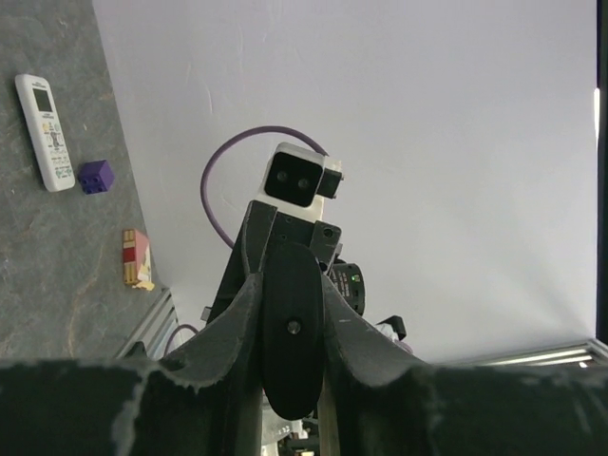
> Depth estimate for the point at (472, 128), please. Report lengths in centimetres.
82.2
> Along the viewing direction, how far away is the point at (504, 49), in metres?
0.790
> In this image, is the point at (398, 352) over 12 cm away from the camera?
Nope.
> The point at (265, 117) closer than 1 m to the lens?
Yep.
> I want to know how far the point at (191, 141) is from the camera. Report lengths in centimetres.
79.8
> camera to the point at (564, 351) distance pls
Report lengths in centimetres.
93.4
